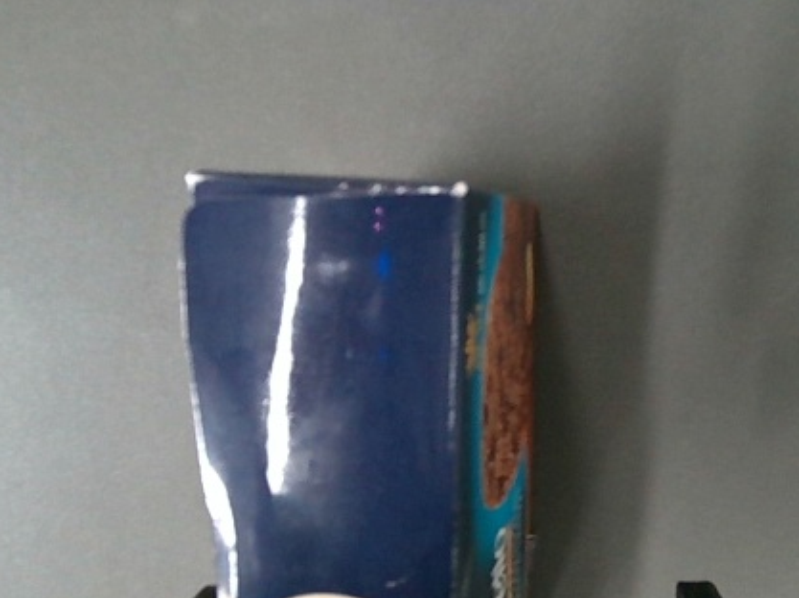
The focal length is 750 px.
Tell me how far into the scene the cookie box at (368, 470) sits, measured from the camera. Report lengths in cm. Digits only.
10.4
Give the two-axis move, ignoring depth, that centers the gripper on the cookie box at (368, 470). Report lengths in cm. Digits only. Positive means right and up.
(-0.8, +4.4)
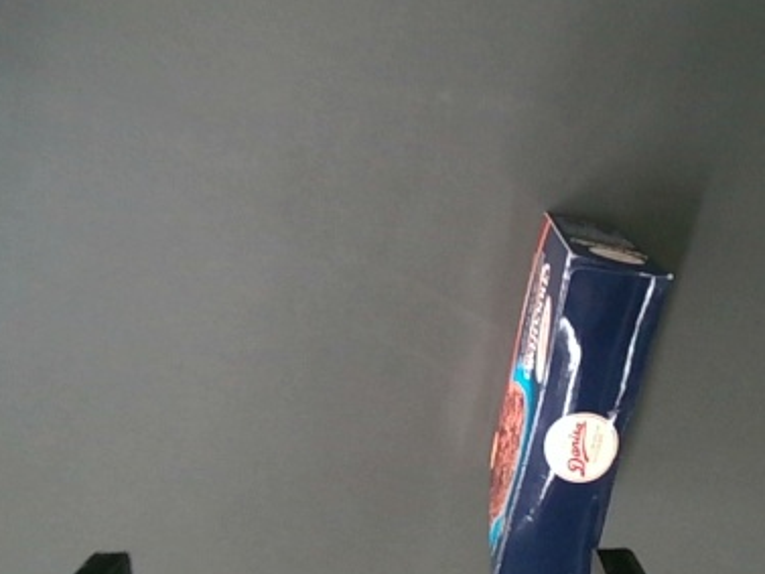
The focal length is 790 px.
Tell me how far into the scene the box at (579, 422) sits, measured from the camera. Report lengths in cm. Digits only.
29.5
